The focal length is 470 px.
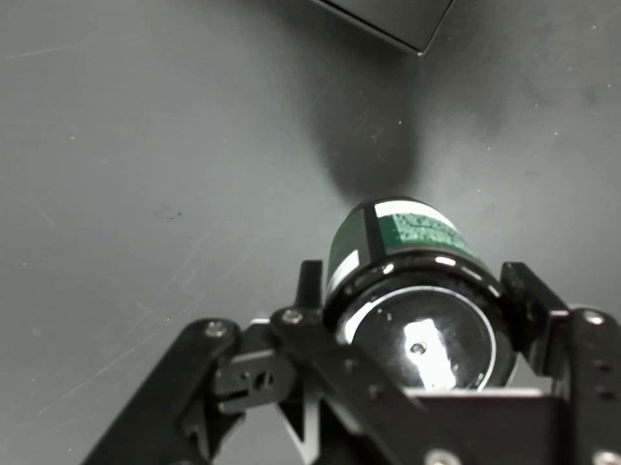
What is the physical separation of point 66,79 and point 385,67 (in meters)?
0.197

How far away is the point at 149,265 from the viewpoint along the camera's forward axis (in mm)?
348

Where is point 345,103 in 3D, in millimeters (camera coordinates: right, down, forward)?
(22, -79, 288)

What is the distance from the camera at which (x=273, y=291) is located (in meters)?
0.346

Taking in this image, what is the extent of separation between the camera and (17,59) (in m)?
0.300

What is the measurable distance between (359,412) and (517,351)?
0.290 ft

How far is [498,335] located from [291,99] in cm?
19.5

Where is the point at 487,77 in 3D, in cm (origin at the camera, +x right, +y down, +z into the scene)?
(10.3, -9.0, 27.4)

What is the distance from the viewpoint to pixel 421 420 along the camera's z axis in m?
0.076

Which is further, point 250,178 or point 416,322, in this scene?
point 250,178

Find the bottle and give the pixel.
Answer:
(423, 234)

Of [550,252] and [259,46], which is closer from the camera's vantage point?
[259,46]

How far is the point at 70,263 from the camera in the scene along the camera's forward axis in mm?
354

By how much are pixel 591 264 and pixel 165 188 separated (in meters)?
0.291

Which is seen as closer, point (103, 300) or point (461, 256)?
point (461, 256)

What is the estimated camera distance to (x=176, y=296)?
356 mm

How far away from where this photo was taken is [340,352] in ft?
0.324

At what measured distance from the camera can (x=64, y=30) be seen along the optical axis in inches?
11.40
